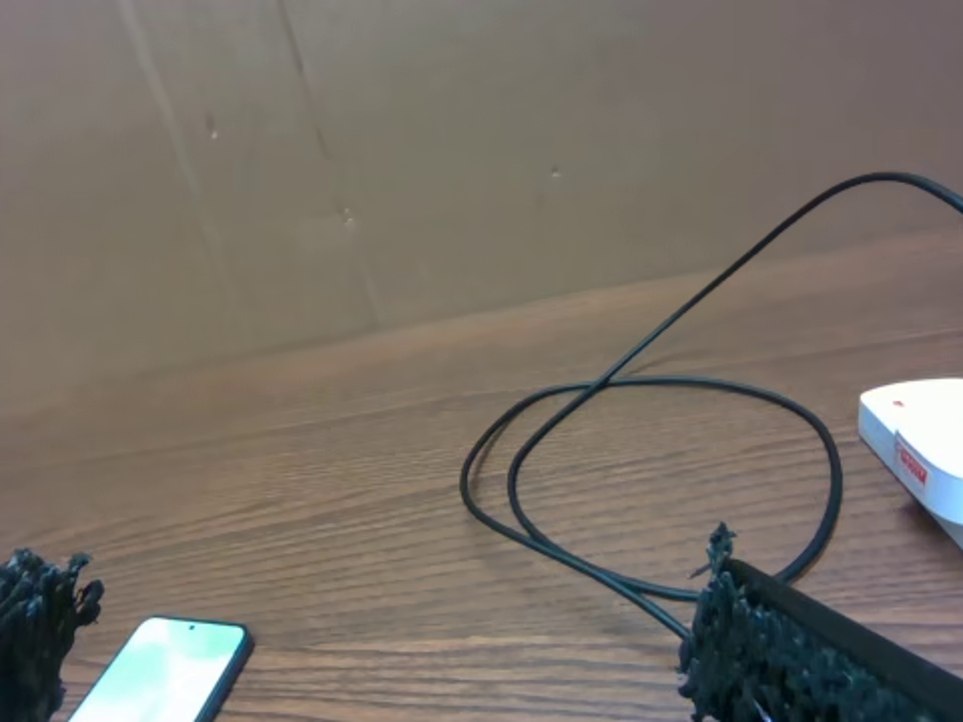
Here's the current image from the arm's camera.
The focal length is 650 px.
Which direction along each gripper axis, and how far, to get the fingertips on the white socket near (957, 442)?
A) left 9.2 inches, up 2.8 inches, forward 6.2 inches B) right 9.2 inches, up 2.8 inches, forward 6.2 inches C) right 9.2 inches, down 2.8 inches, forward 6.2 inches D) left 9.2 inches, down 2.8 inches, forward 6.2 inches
C
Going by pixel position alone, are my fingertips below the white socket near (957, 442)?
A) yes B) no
A
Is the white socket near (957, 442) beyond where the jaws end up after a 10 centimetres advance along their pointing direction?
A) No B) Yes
B
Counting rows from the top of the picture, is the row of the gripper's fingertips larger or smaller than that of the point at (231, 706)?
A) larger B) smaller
B
